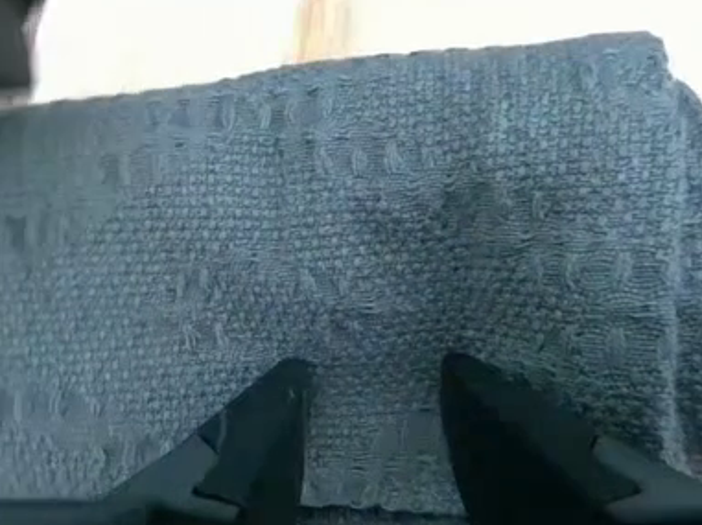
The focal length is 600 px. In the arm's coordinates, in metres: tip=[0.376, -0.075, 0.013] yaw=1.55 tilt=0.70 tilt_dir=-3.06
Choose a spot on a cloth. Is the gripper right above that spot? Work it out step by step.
Cloth: at (30, 273)
Spot straight below the gripper: (382, 392)
Error right in the picture ≈ -0.072 m
Error up in the picture ≈ 0.024 m
Picture right, in the arm's axes = (cos(yaw), sin(yaw)) = (cos(1.55), sin(1.55)) = (0.021, 1.000)
Picture up, in the arm's axes = (-sin(yaw), cos(yaw)) = (-1.000, 0.021)
Move = error right * picture right + error up * picture up = -0.072 * (0.021, 1.000) + 0.024 * (-1.000, 0.021) = (-0.026, -0.071) m
Target = tip + move = (0.376, -0.075) + (-0.026, -0.071) = (0.350, -0.146) m
Distance to move = sqrt((-0.026)^2 + (-0.071)^2) = 0.076 m
Lined up (within 0.02 m)? 0.076 >= 0.02, so no
